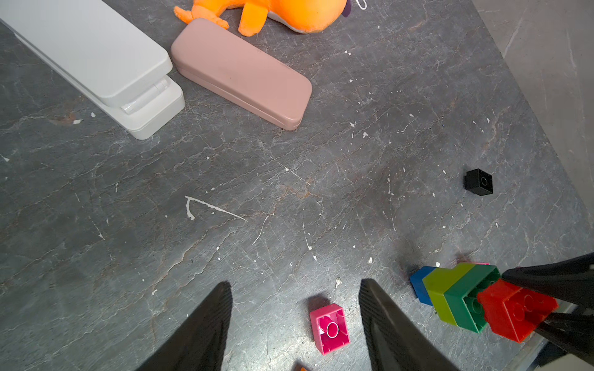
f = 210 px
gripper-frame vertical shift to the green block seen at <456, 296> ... Down: 4 in.
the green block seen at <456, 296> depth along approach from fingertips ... 3 in.
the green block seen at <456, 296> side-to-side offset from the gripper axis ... Right: 6 in.
